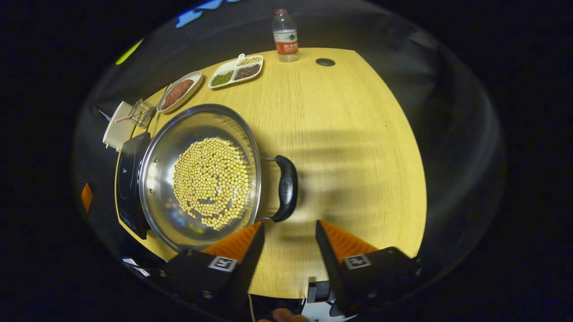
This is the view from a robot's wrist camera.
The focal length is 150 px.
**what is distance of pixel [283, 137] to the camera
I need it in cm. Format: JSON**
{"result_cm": 22.6}

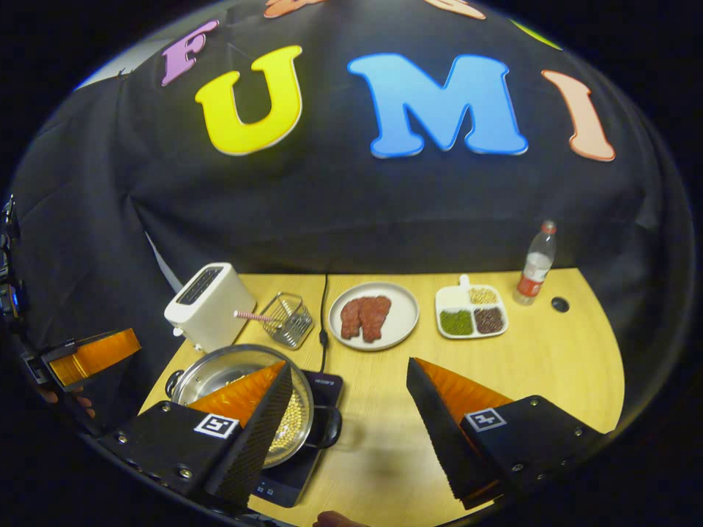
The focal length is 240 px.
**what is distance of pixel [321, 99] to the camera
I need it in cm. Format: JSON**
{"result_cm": 33.5}

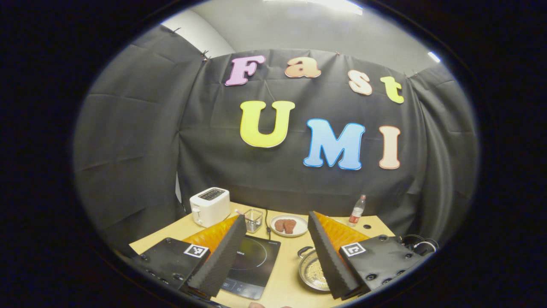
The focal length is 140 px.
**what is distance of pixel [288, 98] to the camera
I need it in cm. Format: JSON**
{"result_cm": 80.4}

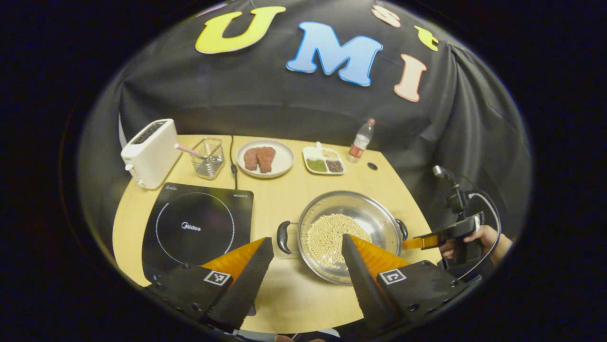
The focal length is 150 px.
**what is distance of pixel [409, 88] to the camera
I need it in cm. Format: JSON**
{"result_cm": 48.1}

